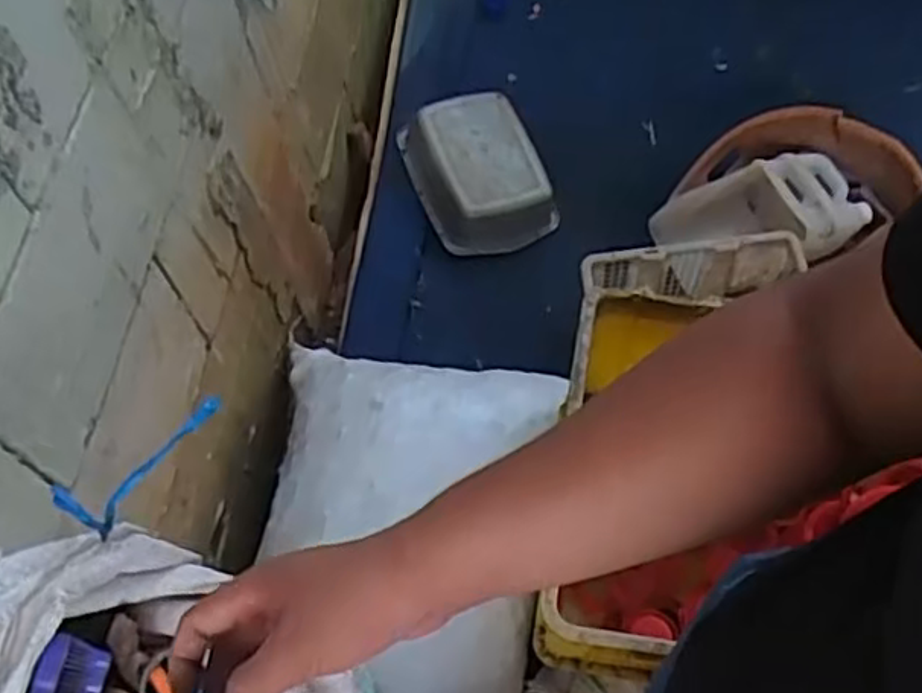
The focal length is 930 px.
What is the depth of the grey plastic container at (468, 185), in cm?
174.2
